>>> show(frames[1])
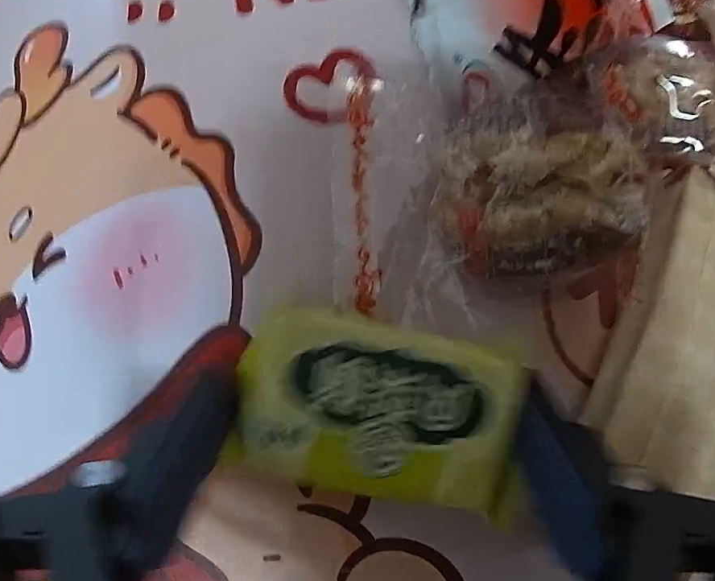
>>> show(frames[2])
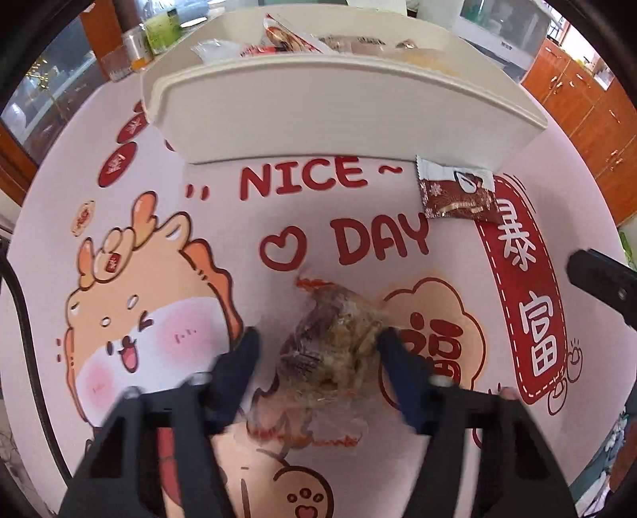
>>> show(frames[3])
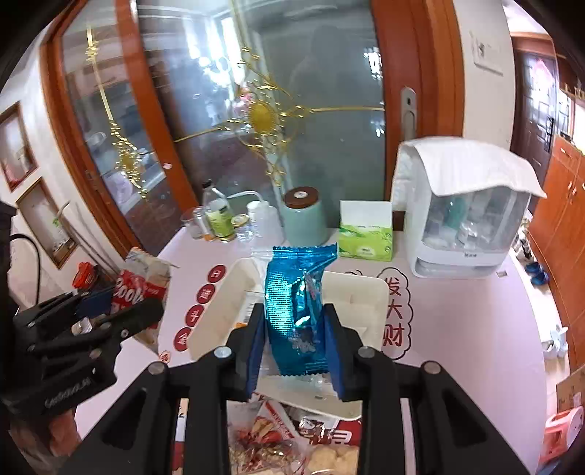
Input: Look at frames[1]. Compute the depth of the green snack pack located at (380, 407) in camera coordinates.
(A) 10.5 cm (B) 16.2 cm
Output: A
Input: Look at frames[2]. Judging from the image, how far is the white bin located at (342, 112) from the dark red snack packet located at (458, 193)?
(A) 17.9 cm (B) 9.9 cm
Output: B
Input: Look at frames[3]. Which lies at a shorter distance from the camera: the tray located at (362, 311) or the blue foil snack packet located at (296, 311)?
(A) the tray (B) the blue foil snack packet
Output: B
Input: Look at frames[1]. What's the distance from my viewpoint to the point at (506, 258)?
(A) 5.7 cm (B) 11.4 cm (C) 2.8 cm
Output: B
